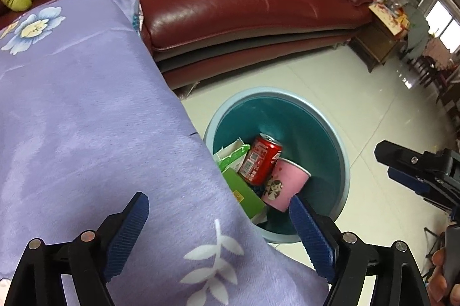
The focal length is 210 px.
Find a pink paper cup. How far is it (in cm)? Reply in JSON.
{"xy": [289, 177], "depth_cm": 34.4}
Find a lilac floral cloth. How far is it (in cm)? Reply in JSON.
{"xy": [74, 117], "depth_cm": 16.0}
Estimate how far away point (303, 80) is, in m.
1.03
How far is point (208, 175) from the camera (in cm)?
16.9
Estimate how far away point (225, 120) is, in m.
0.30
